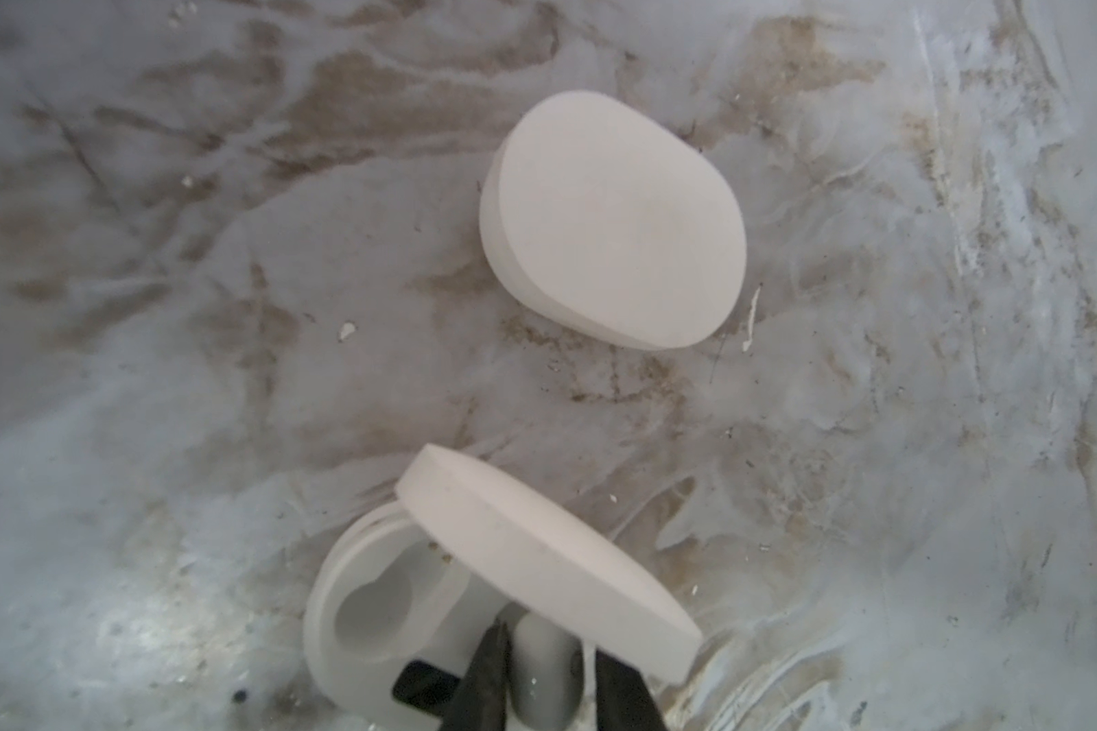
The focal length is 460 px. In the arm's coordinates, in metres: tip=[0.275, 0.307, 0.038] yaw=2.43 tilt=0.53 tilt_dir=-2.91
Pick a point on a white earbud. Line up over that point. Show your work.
White earbud: pixel (547, 683)
Going straight down, the gripper lands at: (546, 651)
Gap right in the image ≈ -0.003 m
Gap up in the image ≈ 0.001 m
Image right, in the arm's axes = (cos(yaw), sin(yaw)) = (cos(2.43), sin(2.43)) = (-0.757, 0.653)
Image up, in the arm's axes = (-sin(yaw), cos(yaw)) = (-0.653, -0.757)
Move = gap right × image right + gap up × image up = -0.003 × (-0.757, 0.653) + 0.001 × (-0.653, -0.757) = (0.002, -0.003) m
Goal = tip + move = (0.275, 0.307) + (0.002, -0.003) = (0.277, 0.304) m
Length of the move = √(0.002² + (-0.003)²) = 0.004 m
Already lined up (within 0.02 m)? 0.004 < 0.02, so yes
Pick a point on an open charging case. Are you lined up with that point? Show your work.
Open charging case: pixel (375, 623)
Going straight down, the gripper lands at: (546, 651)
Gap right in the image ≈ -0.033 m
Gap up in the image ≈ 0.010 m
Image right, in the arm's axes = (cos(yaw), sin(yaw)) = (cos(2.43), sin(2.43)) = (-0.757, 0.653)
Image up, in the arm's axes = (-sin(yaw), cos(yaw)) = (-0.653, -0.757)
Move = gap right × image right + gap up × image up = -0.033 × (-0.757, 0.653) + 0.010 × (-0.653, -0.757) = (0.018, -0.029) m
Goal = tip + move = (0.275, 0.307) + (0.018, -0.029) = (0.293, 0.278) m
Length of the move = √(0.018² + (-0.029)²) = 0.034 m
Lined up (within 0.02 m)? 0.034 ≥ 0.02, so no
